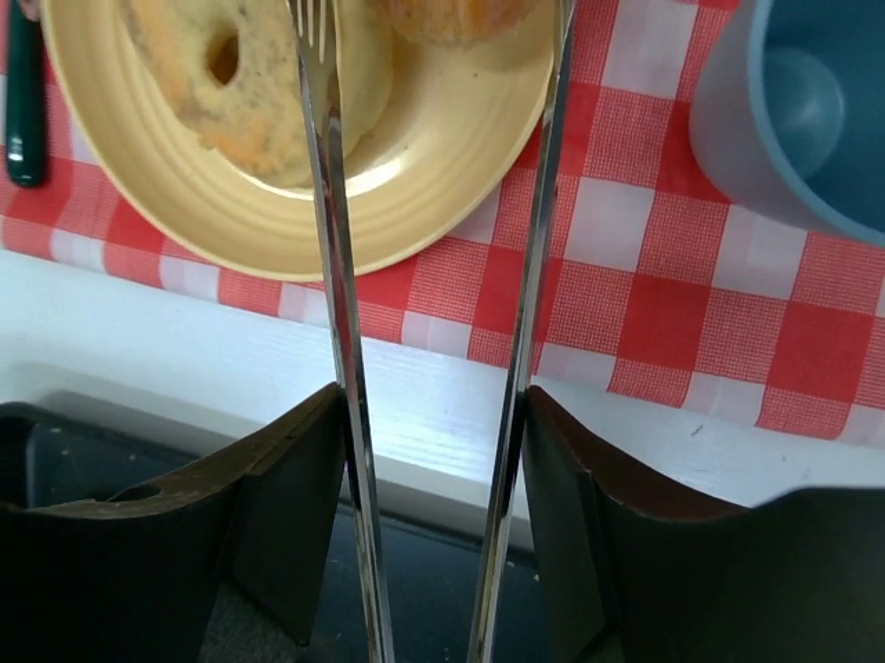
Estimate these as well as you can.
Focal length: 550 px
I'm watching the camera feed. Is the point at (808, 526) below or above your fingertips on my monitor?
Below.
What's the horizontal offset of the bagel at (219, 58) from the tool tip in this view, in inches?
3.1 inches to the left.
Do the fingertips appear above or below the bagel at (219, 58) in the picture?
Below.
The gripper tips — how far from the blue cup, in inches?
Around 6.5 inches.
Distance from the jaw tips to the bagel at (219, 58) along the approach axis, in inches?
Around 4.5 inches.
